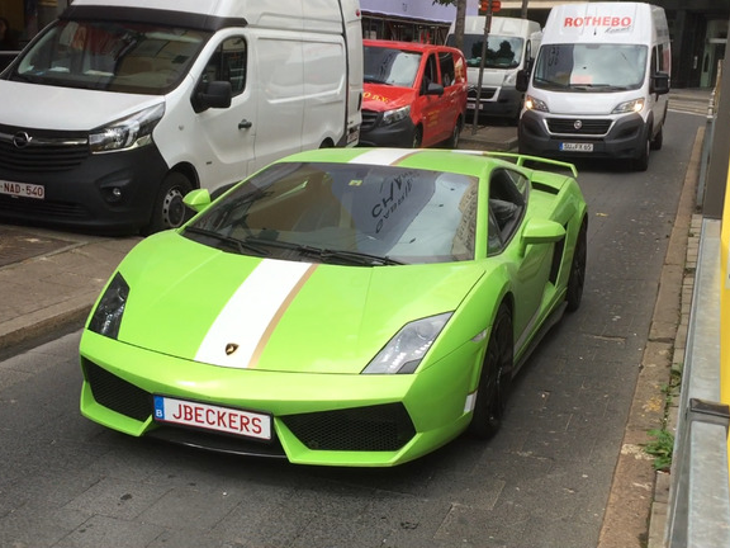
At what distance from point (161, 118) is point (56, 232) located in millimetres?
1380

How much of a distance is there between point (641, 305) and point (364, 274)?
370 cm

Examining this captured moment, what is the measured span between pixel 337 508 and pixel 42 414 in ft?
5.98

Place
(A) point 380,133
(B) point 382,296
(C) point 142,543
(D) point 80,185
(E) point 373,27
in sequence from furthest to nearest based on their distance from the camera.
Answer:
1. (E) point 373,27
2. (A) point 380,133
3. (D) point 80,185
4. (B) point 382,296
5. (C) point 142,543

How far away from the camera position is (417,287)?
4585mm

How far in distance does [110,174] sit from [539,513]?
18.1ft

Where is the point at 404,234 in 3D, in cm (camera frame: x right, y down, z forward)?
(21, -21, 511)

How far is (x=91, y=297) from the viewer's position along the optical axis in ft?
22.6

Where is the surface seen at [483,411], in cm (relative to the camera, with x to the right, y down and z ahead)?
(56, 65, 466)

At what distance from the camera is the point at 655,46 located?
16.5 m

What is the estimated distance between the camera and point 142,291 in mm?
4666

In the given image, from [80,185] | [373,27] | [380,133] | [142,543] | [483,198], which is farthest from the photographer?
[373,27]

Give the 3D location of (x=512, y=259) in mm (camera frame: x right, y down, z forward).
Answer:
(790, -78, 5246)

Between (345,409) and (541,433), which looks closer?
(345,409)

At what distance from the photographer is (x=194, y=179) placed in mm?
9329

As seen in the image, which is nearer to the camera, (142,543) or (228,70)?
(142,543)

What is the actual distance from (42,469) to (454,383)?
6.09 feet

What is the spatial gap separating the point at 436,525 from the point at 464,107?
14.1 meters

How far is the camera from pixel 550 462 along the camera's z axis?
4.64 metres

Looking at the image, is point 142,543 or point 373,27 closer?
point 142,543

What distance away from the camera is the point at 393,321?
433 centimetres

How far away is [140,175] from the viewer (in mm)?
8541

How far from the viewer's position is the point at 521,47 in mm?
22279
